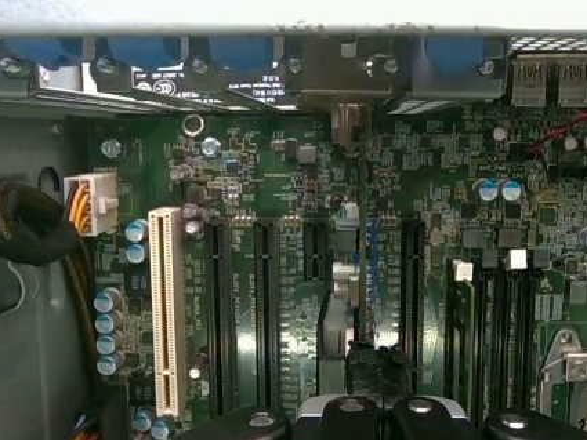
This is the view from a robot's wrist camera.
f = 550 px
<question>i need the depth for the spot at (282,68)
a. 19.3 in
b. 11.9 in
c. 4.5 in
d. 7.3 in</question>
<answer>c</answer>
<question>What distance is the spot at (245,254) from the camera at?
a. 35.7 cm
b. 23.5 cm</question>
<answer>b</answer>
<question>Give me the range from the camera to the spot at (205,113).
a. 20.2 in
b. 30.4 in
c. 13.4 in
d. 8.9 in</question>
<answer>d</answer>
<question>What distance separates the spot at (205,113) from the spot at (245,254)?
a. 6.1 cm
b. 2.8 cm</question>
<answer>a</answer>
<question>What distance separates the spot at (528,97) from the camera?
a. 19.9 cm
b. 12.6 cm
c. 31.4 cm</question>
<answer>a</answer>
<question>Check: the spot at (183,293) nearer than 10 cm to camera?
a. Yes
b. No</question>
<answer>b</answer>
